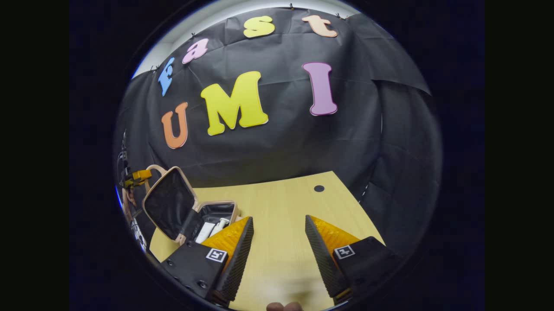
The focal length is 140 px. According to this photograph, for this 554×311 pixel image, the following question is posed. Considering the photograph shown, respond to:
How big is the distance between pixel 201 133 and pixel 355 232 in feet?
3.059

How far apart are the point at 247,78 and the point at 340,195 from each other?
0.820 metres

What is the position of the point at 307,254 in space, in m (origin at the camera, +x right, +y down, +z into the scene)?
(0.107, 0.332, 0.391)

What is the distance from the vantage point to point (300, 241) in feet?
1.487

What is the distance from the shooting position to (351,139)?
76.5cm

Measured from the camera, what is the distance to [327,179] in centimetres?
80.5

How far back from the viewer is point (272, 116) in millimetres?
675

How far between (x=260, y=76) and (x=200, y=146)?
1.821ft

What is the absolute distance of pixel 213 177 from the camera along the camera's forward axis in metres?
0.861

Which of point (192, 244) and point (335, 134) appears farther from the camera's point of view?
point (335, 134)

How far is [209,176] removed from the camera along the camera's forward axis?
0.855 meters

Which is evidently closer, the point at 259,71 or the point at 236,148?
the point at 259,71

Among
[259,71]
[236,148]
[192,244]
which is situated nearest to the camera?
[192,244]

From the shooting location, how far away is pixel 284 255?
40.0 centimetres

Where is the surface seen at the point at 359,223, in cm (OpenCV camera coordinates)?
(34.1, 25.4, 46.1)

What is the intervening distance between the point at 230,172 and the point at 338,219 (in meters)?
0.659

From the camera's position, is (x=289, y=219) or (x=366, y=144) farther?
(x=366, y=144)

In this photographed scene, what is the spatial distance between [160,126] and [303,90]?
0.916 metres

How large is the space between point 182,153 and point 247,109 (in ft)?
1.740

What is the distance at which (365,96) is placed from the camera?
632 mm

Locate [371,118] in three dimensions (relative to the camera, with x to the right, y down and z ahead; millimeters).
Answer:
(606, -363, 697)

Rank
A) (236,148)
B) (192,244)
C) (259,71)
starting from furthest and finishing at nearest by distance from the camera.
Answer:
(236,148)
(259,71)
(192,244)

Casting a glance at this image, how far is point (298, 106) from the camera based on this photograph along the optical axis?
0.644 metres
